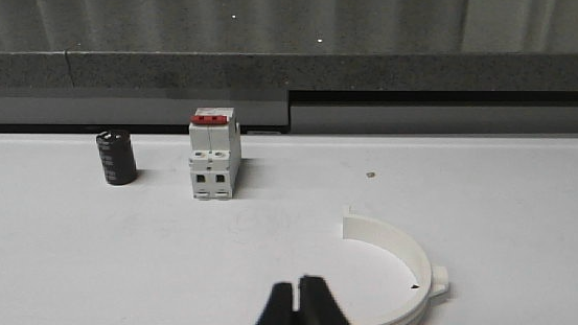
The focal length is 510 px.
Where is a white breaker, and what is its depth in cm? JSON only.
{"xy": [215, 159], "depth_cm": 45.0}
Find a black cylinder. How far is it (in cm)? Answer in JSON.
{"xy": [115, 149], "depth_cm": 47.6}
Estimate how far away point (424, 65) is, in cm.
52.3
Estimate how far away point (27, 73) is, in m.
0.541
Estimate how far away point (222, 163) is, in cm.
45.1
